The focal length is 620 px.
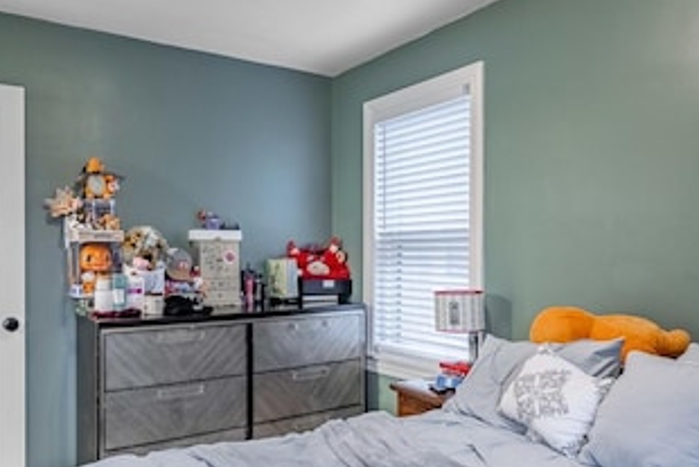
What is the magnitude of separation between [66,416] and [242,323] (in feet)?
3.56

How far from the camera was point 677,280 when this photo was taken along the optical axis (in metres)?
2.46

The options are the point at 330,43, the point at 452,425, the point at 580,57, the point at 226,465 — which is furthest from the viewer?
the point at 330,43

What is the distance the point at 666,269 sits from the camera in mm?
2498

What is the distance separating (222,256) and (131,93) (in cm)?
105

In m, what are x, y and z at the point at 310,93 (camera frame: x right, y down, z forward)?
(-0.28, -0.92, 4.25)

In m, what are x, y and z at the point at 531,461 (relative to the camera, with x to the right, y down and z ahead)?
(0.53, 0.67, 1.82)

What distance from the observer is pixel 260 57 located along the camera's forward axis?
155 inches

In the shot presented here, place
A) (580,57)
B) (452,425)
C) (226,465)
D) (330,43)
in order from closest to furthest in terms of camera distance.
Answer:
(226,465) < (452,425) < (580,57) < (330,43)

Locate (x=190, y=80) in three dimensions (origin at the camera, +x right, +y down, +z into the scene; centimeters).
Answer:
(-96, -90, 374)

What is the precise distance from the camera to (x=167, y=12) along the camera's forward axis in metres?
3.21

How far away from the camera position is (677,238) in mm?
2471

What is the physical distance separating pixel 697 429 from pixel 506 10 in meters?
2.21

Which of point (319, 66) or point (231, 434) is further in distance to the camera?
point (319, 66)

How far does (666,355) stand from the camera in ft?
7.51

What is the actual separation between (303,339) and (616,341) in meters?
1.78

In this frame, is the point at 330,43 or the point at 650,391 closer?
the point at 650,391

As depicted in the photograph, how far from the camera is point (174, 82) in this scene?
3683mm

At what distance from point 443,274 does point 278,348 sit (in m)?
1.01

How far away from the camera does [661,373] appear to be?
1808 mm

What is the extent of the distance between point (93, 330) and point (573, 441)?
220 centimetres

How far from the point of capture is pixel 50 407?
3.17m

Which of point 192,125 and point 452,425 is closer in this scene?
point 452,425
